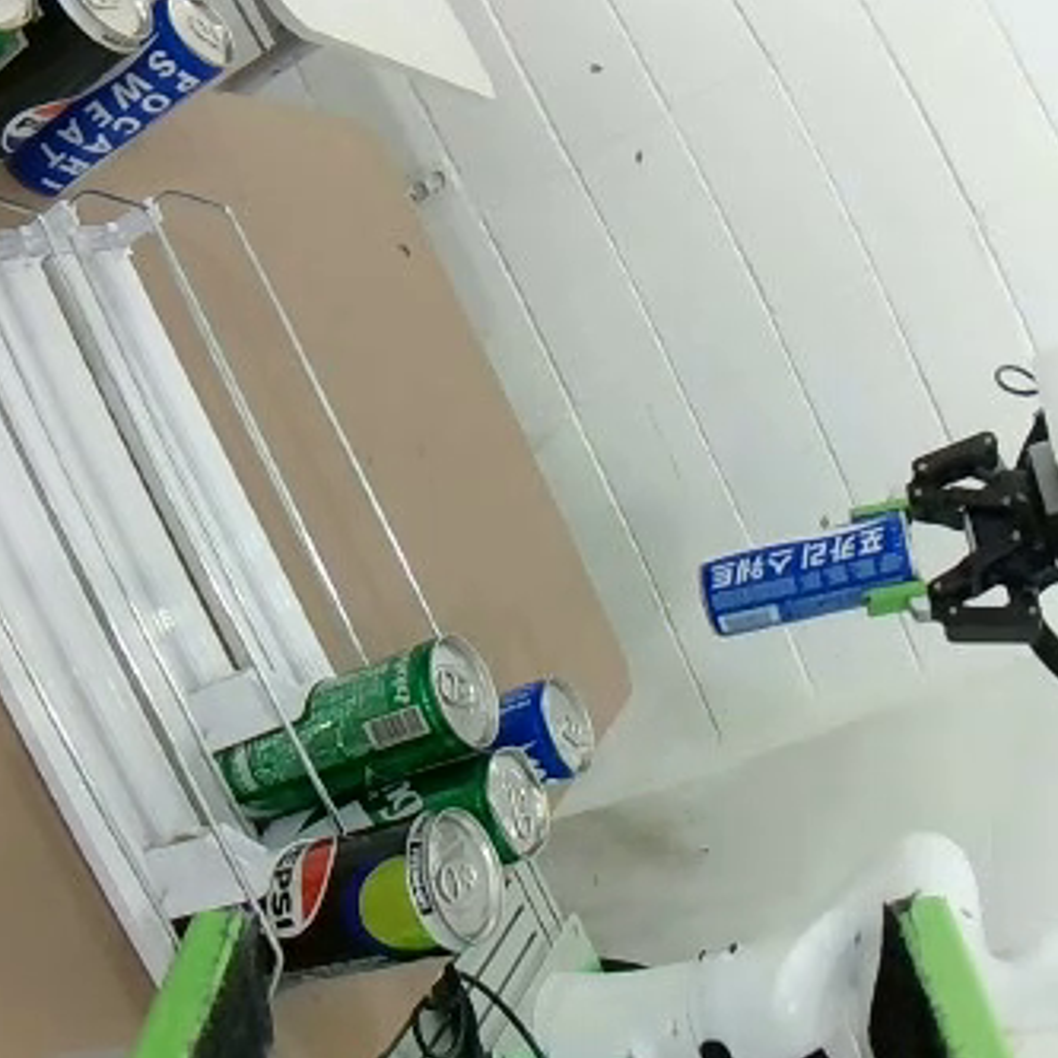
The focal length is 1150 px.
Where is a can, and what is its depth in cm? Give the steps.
Location: (814, 573)
Opposite edges: (798, 538), (820, 618)
Span in pixels = √((820 − 798)² + (618 − 538)²) = 83 px
True span ≈ 4.9 cm
Distance from the camera = focal length × true span ÷ span in pixels = 1150 × 4.9 ÷ 83 = 67.9 cm
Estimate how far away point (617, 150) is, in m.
1.758
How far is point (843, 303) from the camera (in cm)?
166.0
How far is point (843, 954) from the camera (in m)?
0.825
